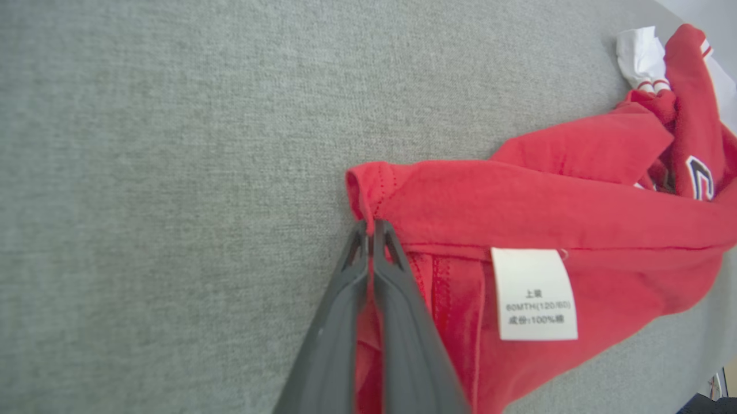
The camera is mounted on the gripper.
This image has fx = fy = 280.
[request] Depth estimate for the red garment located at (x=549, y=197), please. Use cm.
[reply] 10.6
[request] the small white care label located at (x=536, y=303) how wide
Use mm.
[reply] 25
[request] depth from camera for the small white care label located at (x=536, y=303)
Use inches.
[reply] 3.6
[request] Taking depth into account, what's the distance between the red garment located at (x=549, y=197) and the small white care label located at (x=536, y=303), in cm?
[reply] 4.1
